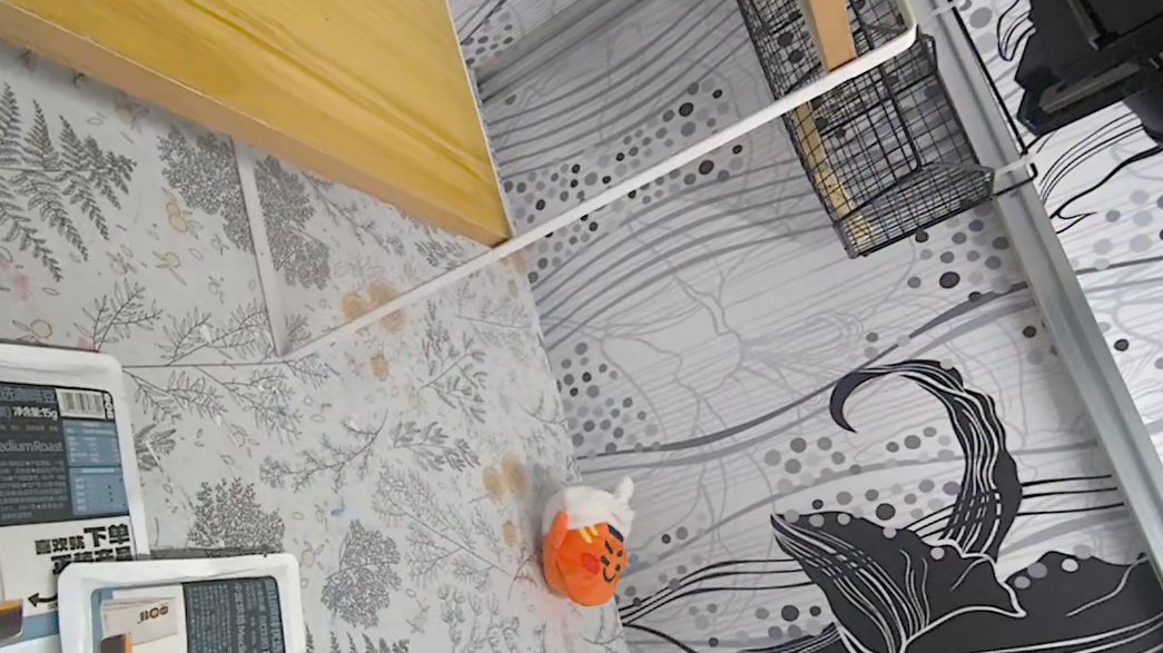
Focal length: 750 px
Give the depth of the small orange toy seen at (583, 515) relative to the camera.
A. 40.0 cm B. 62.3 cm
B
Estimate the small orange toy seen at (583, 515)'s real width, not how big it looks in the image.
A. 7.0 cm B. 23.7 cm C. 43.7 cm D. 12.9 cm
A
